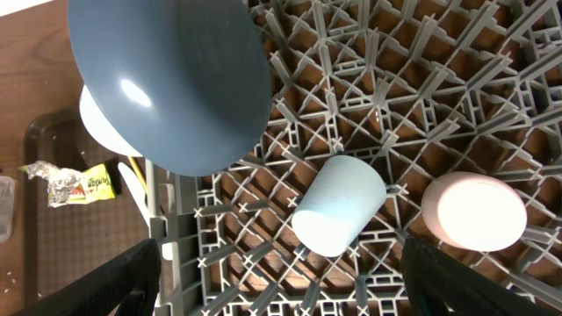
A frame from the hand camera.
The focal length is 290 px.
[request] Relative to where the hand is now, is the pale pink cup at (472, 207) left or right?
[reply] right
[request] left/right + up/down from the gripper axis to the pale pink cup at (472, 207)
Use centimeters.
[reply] right 15.0, down 5.6
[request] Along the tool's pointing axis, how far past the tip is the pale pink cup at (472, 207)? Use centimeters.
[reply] 11.2
